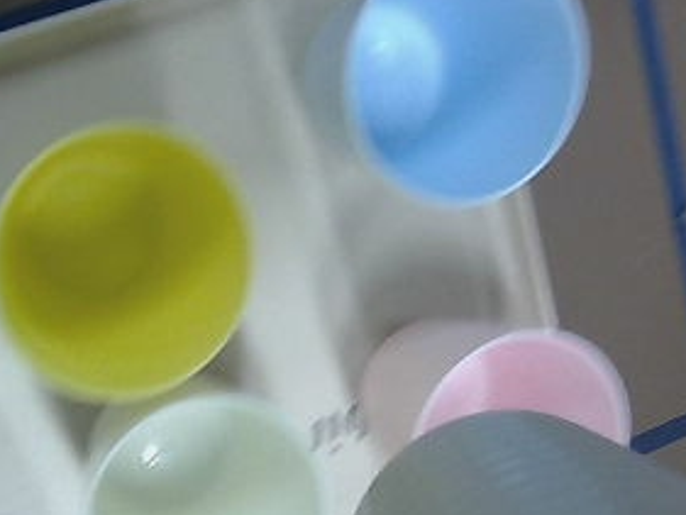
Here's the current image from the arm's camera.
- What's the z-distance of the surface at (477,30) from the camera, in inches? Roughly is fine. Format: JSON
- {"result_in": 17}
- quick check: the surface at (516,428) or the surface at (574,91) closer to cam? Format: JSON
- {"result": "surface at (516,428)"}
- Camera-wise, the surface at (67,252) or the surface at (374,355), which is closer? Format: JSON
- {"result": "surface at (67,252)"}
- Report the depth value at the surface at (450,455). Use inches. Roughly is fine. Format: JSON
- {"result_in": 7}
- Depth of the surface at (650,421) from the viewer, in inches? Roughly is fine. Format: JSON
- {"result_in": 21}
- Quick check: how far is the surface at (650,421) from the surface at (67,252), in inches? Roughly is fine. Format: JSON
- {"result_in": 11}
